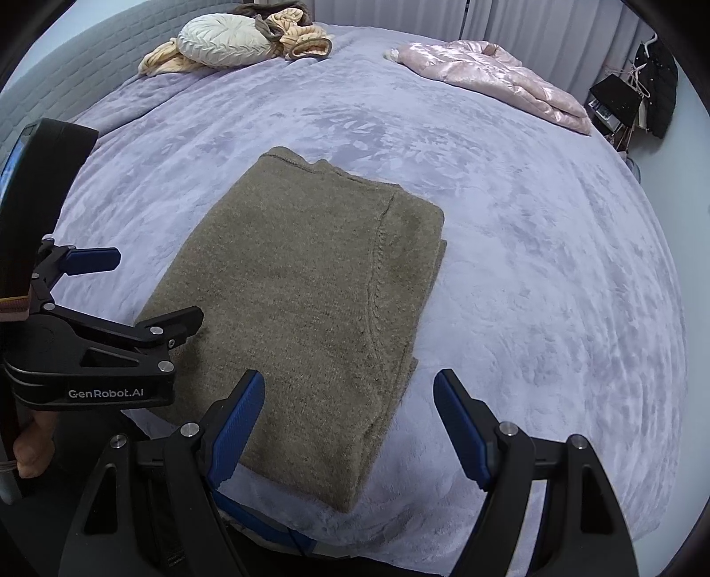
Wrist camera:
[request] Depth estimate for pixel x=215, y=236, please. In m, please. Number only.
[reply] 0.190
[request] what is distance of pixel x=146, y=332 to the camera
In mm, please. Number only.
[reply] 103
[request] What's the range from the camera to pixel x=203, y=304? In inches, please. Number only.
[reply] 6.8
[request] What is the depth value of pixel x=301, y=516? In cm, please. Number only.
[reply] 16.0
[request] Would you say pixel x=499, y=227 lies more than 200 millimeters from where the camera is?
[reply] yep
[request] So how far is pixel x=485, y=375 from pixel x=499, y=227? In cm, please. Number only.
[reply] 18.1
